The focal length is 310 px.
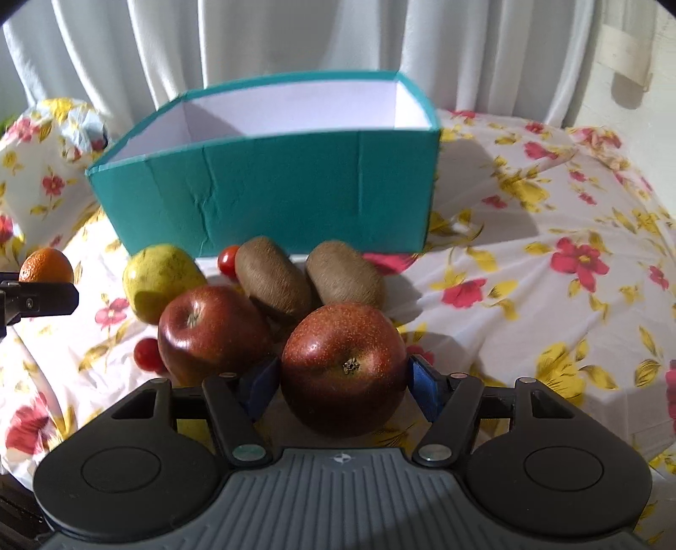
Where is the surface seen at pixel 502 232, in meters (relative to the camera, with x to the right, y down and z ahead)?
(0.156, -0.051, 0.275)

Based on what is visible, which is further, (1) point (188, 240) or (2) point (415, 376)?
(1) point (188, 240)

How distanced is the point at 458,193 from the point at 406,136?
6.50 inches

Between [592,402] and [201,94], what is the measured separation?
0.52m

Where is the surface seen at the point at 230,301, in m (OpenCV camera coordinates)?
(-0.061, 0.010, 0.167)

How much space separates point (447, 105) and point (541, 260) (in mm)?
404

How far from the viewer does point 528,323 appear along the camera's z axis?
8.16 inches

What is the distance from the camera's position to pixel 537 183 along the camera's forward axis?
13.44 inches

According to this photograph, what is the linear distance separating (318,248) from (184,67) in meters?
0.47

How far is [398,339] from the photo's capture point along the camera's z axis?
0.414ft

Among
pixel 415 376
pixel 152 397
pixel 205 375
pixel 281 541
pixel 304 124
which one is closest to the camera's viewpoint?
pixel 281 541

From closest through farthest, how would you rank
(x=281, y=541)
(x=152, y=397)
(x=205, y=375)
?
(x=281, y=541) < (x=152, y=397) < (x=205, y=375)

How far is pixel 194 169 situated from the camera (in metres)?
0.19

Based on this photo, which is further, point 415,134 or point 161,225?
point 161,225

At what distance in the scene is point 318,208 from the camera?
8.73 inches

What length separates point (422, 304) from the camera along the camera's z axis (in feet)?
0.73

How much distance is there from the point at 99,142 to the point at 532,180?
796 mm

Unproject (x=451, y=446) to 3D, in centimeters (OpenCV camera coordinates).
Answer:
(2.3, 3.4, 5.7)

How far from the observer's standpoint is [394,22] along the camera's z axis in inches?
15.24

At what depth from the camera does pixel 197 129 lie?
0.36 metres

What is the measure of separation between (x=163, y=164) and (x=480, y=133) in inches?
18.02

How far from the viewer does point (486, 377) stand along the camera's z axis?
183 mm

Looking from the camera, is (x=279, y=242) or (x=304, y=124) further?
(x=304, y=124)
